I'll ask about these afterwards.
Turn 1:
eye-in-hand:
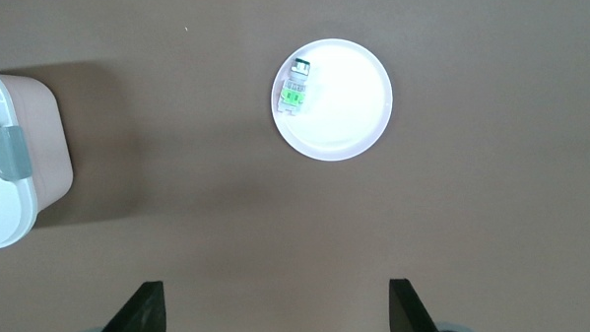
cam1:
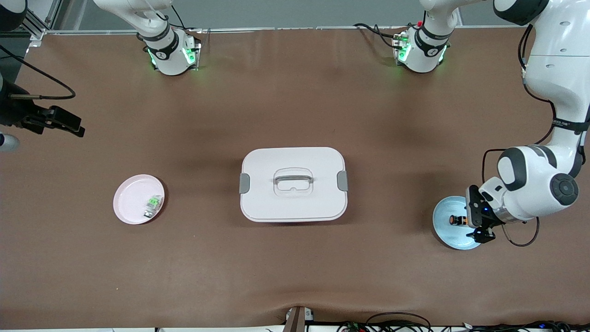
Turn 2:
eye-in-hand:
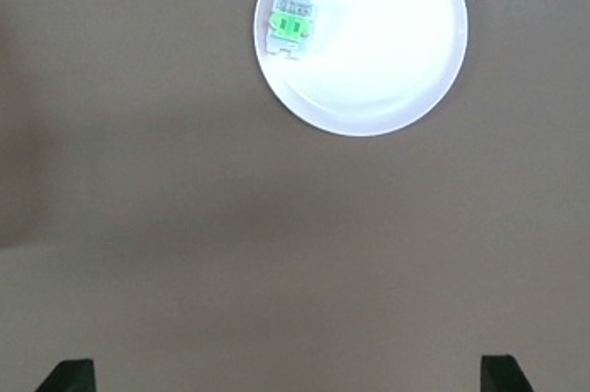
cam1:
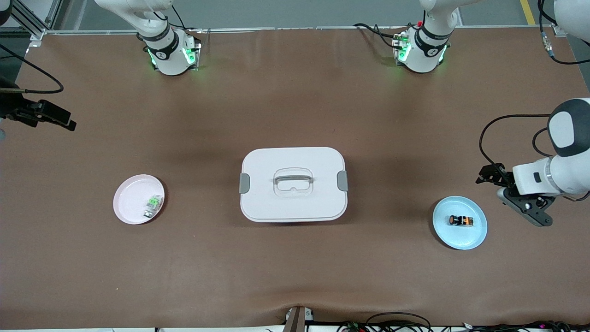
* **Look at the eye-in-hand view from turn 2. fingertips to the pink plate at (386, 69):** 17.3 inches.
